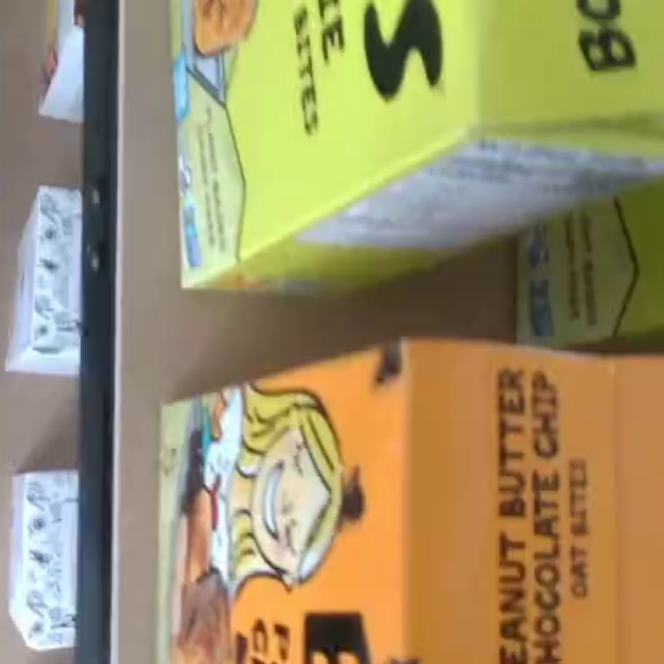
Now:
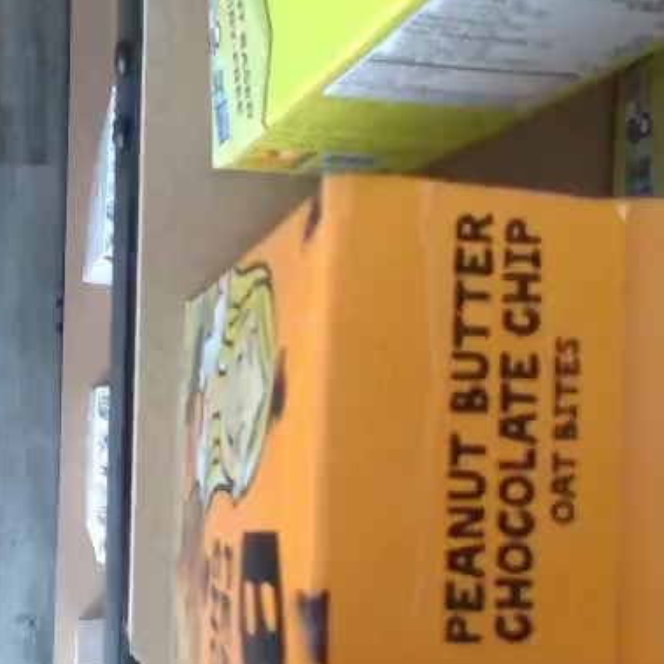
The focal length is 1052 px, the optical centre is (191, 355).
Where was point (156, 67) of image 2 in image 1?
[132, 202]
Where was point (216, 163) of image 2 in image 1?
[185, 284]
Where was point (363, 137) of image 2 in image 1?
[318, 268]
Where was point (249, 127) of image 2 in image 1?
[221, 258]
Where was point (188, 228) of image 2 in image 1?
[161, 341]
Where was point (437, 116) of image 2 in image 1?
[382, 255]
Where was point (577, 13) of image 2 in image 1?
[502, 194]
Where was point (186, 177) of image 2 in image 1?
[159, 297]
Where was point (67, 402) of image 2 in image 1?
out of view
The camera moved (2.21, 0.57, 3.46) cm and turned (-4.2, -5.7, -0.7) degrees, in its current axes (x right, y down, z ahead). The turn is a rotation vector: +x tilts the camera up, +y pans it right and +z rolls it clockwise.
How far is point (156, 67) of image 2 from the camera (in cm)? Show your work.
Same point in image 1: (132, 202)
Lens distortion: small
With the camera's turn undone = (132, 202) rotated by (4.2, 5.7, 0.7) degrees = (239, 122)
Disparity in x = 239 - 156 = 83 px
Pixels from centre = 239 - 191 = 48 px
Depth = (focal length · move right - pixels from centre · move ahead) / disparity = (1052 · 2.21 - 48 · 3.46) / 83 = (2324.92 - 166.08) / 83 = 2158.84 / 83 = 26.0 cm
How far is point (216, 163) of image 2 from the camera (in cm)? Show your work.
Same point in image 1: (185, 284)
Lens distortion: small
With the camera's turn undone = (185, 284) rotated by (4.2, 5.7, 0.7) degrees = (292, 206)
Disparity in x = 292 - 216 = 76 px
Pixels from centre = 292 - 191 = 101 px
Depth = (focal length · move right - pixels from centre · move ahead) / disparity = (1052 · 2.21 - 101 · 3.46) / 76 = (2324.92 - 349.46) / 76 = 1975.46 / 76 = 26.0 cm
